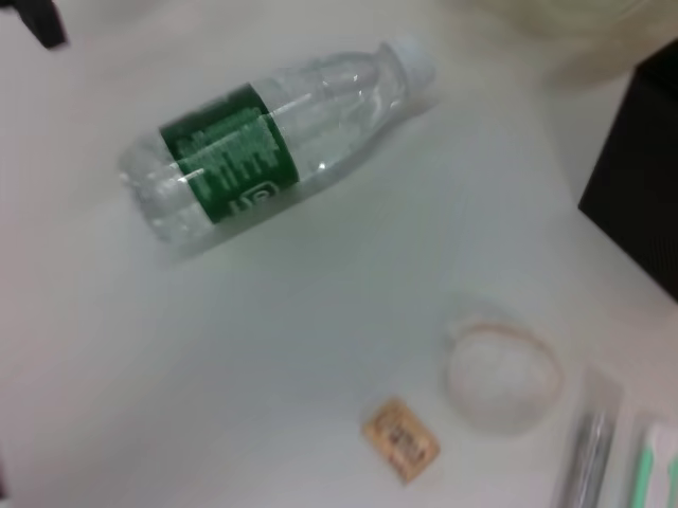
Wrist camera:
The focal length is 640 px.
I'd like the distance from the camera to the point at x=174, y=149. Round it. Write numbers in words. Thirty-three centimetres
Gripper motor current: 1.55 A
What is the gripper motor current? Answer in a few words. 1.55 A
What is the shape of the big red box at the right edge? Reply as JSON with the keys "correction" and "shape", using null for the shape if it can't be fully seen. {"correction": "The box-like object at the right edge is black, not red.", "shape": null}
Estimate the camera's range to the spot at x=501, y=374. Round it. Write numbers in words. Thirty-one centimetres
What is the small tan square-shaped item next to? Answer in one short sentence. It is next to a clear, round object.
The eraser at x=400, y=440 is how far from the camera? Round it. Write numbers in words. Thirty centimetres
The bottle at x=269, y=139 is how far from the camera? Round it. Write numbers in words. Thirty-four centimetres
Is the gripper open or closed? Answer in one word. Open
